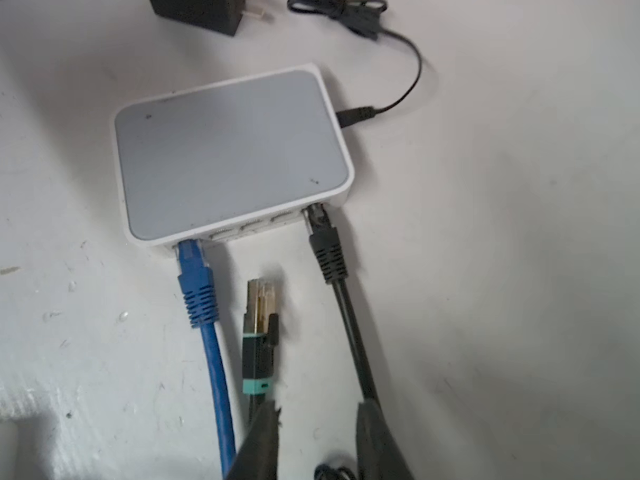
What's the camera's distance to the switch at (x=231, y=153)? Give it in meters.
0.162 meters
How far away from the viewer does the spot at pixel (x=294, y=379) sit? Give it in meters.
0.160 meters
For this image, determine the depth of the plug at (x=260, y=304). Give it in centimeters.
15.7 centimeters
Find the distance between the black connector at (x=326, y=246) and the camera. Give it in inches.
6.4 inches
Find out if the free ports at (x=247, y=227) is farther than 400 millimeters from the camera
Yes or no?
no
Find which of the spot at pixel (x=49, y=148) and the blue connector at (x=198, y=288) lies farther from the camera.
the spot at pixel (x=49, y=148)
